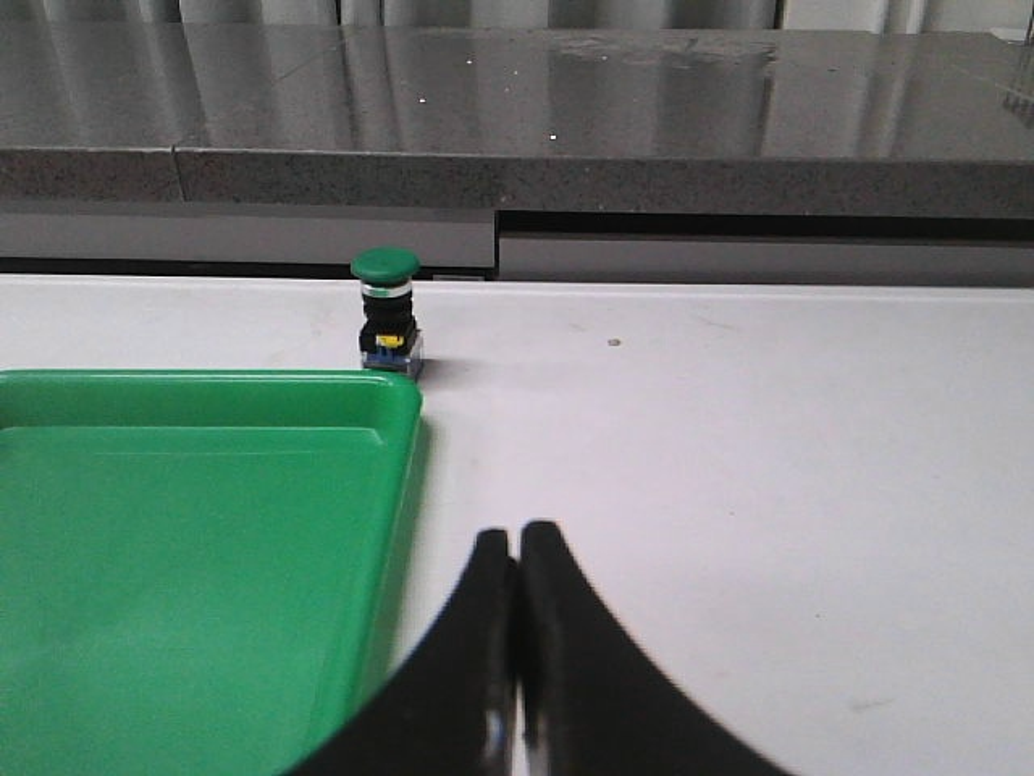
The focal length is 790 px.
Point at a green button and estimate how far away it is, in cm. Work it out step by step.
Position in the image: (378, 265)
Endpoints: (353, 266), (419, 266)
Apparent size = 419 − 353 = 66 px
True size ≈ 3.6 cm
Distance from the camera = focal length × true size ÷ apparent size = 790 × 3.6 ÷ 66 = 43.1 cm
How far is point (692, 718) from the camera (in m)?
0.068
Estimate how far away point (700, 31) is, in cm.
100.4
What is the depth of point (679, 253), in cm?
59.5
